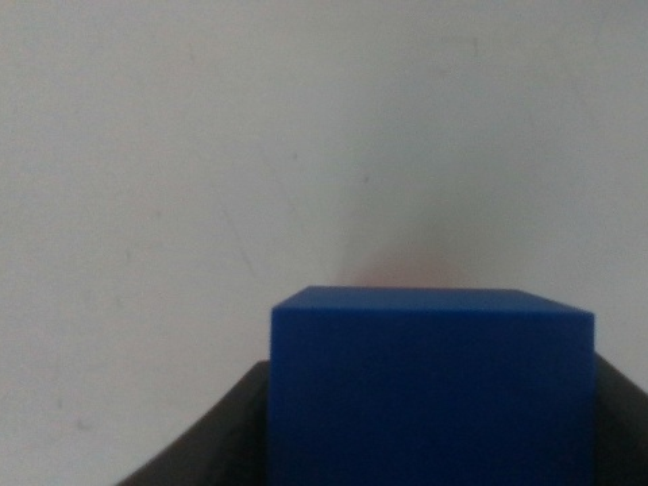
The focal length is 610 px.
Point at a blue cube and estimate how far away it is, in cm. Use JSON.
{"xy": [434, 378], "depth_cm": 10.7}
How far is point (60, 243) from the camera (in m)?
0.238
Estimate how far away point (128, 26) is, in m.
0.244
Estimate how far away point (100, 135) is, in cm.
24.1
